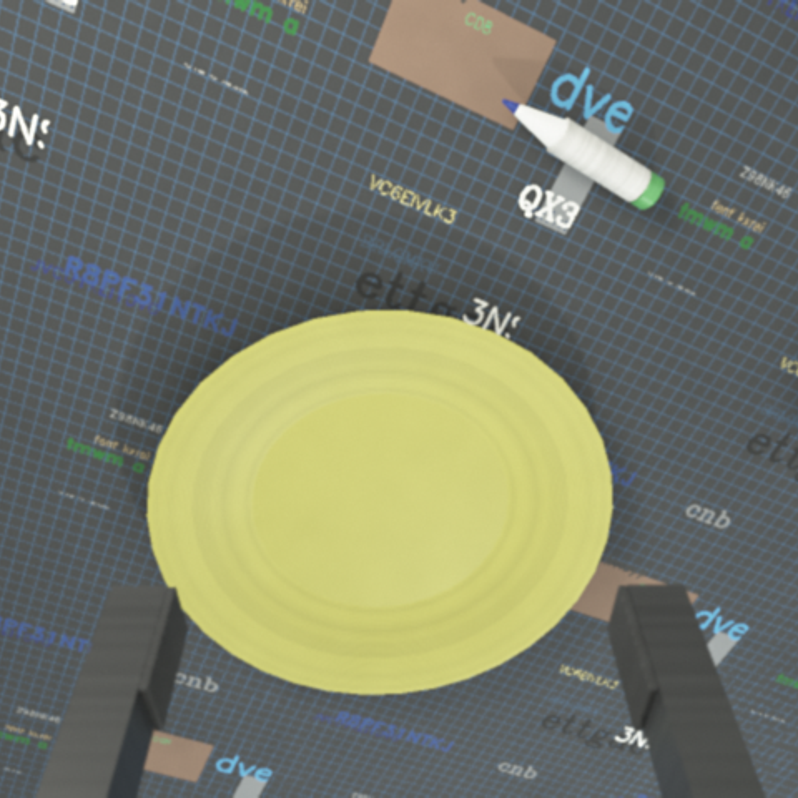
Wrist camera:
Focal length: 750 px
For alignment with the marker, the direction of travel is right.
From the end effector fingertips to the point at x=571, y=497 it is 32.5 centimetres.
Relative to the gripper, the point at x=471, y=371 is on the right.
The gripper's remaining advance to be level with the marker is 26.5 centimetres.
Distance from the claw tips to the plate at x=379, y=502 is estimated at 32.0 centimetres.
